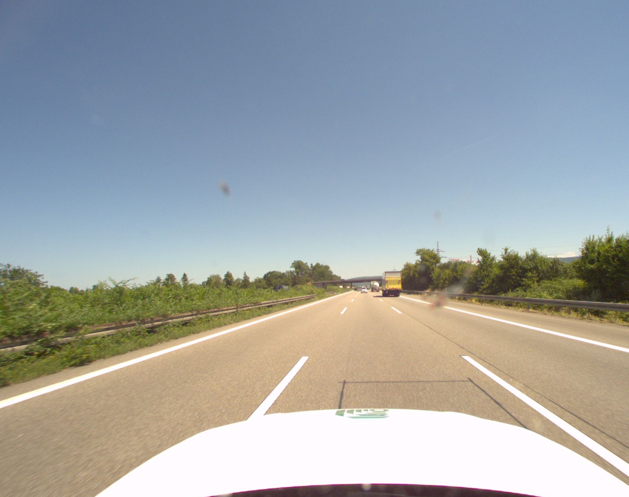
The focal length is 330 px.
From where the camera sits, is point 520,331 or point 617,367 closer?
point 617,367

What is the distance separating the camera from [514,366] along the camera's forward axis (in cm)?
544

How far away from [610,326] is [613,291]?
7.49 metres

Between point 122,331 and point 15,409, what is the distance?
4519mm

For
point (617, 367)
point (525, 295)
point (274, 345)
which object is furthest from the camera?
point (525, 295)

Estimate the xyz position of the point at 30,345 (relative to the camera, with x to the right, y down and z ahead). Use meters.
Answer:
(-5.32, 1.87, 6.85)

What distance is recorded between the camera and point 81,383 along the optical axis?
563 cm

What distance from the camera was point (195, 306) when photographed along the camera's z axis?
42.2ft

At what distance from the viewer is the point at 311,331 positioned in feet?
37.6

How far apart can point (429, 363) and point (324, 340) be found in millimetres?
3791

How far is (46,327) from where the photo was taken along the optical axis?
7044mm

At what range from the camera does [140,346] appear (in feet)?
29.9

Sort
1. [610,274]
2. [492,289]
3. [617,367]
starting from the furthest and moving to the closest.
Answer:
[492,289], [610,274], [617,367]

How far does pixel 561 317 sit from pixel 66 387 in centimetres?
1709

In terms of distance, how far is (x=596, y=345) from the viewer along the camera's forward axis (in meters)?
6.94

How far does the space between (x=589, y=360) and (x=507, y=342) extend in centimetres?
230

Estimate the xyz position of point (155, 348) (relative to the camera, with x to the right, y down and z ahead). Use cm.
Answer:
(-407, 262, 896)

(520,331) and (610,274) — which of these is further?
(610,274)

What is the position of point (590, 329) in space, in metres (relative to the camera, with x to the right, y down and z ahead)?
(9.20, 2.61, 9.58)

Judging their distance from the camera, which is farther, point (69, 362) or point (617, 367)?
point (69, 362)

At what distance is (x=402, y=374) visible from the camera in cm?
528

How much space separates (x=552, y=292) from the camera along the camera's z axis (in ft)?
65.5

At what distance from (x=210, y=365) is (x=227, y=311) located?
30.0 ft
